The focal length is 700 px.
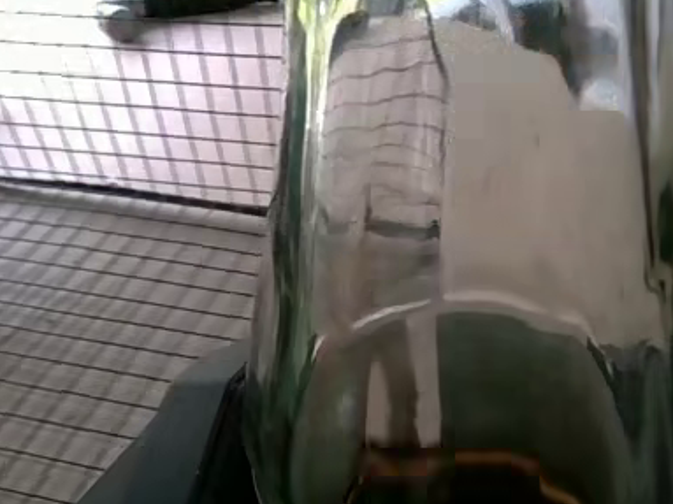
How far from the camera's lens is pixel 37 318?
258 mm

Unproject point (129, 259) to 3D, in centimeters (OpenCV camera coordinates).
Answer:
(-8.3, 0.3, 29.0)

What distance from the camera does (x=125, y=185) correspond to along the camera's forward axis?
34.1 centimetres

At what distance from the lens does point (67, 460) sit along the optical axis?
0.662ft

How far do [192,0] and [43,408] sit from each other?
44.7cm

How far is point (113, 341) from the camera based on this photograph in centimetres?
24.6

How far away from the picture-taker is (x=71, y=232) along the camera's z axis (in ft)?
1.012

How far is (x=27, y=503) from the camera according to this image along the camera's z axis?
190 mm

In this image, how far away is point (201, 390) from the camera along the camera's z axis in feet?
0.238

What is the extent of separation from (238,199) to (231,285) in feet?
0.213

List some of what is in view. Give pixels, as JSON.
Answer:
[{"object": "bottle", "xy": [480, 236]}]

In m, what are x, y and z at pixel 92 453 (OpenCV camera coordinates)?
(-0.070, 0.059, 0.203)

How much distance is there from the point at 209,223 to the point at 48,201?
0.081 meters

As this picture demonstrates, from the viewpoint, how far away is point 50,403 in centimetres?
22.2
